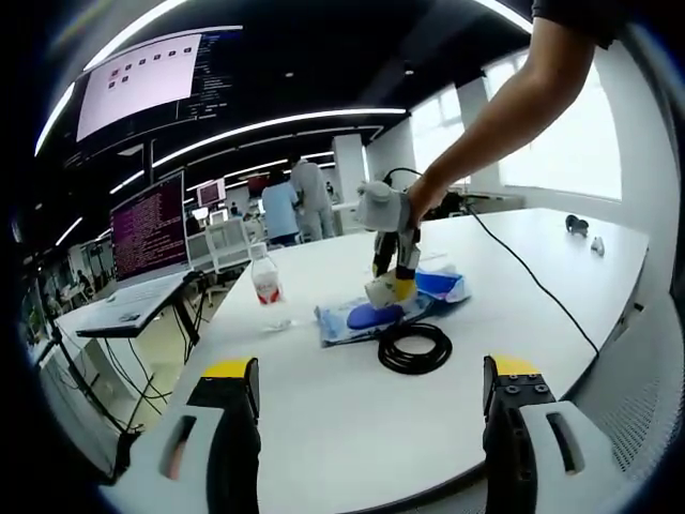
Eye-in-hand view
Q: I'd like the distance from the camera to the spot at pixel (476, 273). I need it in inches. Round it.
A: about 22 in
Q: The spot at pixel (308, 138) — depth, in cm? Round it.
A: about 530 cm
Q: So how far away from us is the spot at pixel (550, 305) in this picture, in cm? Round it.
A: about 35 cm
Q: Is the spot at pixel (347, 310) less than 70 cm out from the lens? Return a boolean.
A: true
